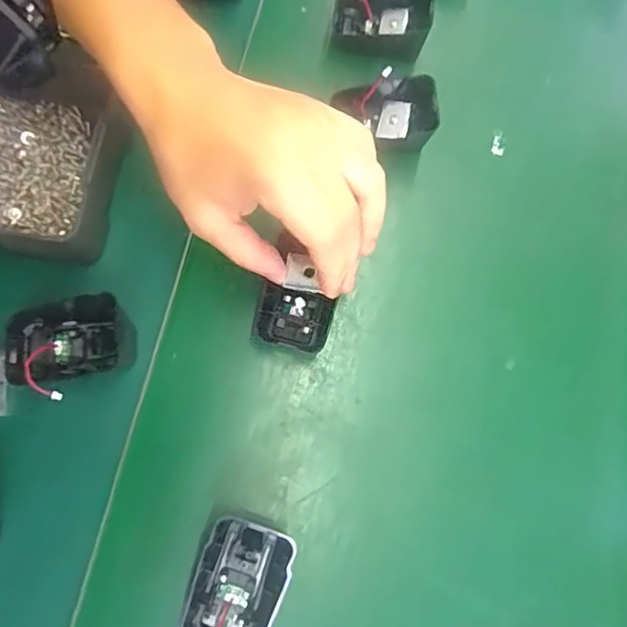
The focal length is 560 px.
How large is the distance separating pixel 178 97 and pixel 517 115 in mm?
286

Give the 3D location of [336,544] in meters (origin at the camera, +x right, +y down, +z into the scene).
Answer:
(0.012, 0.132, 0.326)

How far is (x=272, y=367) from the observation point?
349mm

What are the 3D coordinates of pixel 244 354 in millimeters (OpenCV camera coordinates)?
(-44, 25, 350)

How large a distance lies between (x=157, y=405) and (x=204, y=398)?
2.8 centimetres

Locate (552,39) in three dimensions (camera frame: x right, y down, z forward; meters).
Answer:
(0.185, -0.214, 0.436)

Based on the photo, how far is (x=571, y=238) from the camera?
1.346ft

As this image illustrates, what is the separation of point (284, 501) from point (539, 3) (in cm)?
41.6

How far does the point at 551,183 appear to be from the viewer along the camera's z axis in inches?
16.52

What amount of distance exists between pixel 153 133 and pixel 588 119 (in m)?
0.339

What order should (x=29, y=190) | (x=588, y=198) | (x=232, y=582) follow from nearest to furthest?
(x=232, y=582) → (x=29, y=190) → (x=588, y=198)

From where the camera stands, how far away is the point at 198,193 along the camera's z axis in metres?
0.263

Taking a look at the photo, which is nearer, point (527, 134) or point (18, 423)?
point (18, 423)

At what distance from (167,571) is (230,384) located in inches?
4.34

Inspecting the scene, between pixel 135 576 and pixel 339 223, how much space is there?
231 mm

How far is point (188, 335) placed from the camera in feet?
1.148

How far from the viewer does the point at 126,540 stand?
32.4cm

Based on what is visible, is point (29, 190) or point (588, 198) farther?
point (588, 198)

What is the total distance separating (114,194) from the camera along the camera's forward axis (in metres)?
0.361

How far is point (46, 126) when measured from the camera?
14.06 inches

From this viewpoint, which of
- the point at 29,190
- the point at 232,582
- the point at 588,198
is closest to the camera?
the point at 232,582

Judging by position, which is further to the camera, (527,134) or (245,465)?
(527,134)

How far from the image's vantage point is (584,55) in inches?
17.25
